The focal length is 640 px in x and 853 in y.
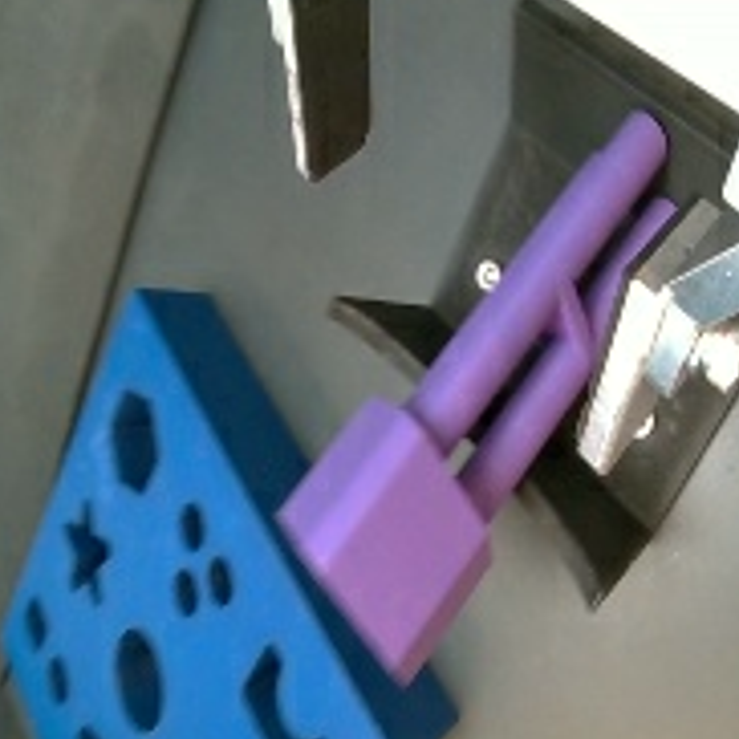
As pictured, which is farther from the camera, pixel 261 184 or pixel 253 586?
pixel 261 184

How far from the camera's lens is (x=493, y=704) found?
0.916 feet

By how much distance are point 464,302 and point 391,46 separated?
0.103 m

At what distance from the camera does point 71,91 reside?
0.386 metres

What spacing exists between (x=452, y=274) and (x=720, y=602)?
146mm

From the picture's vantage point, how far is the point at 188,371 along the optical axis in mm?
327

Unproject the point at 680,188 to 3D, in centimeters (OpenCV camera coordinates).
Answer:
(10.7, -4.7, 21.2)

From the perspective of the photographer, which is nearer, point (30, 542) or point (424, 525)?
point (424, 525)

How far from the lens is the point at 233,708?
30.5 centimetres

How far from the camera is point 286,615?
284 millimetres

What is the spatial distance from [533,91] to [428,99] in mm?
63

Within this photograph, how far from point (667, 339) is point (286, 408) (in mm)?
263

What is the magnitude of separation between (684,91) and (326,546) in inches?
7.17

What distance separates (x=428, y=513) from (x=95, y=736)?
31.7cm

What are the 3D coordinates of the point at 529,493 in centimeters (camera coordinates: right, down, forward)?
(5.3, 3.1, 20.6)

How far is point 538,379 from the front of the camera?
20.5 centimetres

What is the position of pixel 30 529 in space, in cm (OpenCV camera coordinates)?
(-25.2, 9.0, 48.8)

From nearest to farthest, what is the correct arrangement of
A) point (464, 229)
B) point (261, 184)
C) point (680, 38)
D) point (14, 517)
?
point (680, 38) < point (464, 229) < point (261, 184) < point (14, 517)

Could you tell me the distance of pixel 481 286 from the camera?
266mm

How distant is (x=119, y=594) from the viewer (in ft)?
1.168

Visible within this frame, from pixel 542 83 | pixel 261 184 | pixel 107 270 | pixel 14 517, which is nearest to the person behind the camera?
pixel 542 83

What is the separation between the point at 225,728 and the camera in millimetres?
309
